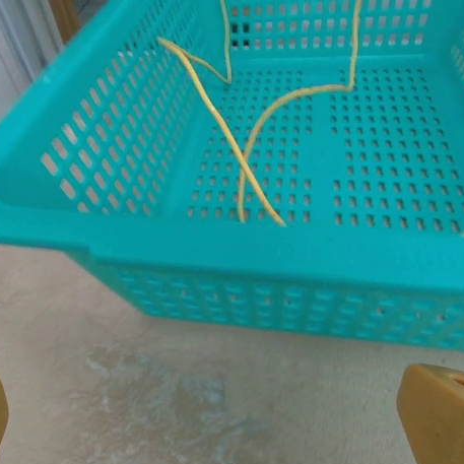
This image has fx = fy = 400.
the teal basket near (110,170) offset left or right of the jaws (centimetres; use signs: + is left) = +4.6
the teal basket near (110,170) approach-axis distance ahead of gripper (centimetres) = 13.2
